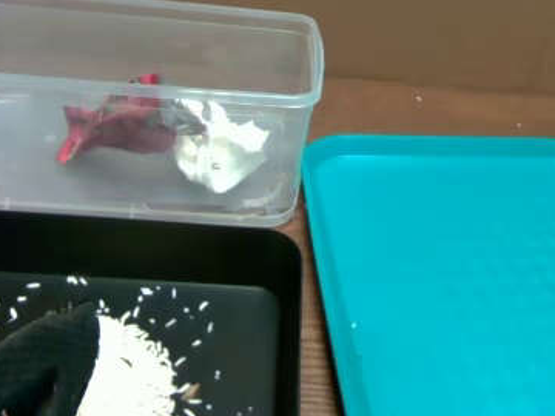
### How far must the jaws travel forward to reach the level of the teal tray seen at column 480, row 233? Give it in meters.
Approx. 0.246 m.

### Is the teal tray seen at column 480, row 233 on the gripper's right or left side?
Right for the teal tray seen at column 480, row 233.

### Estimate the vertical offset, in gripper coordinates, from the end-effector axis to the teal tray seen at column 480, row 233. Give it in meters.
It's 0.161 m down.

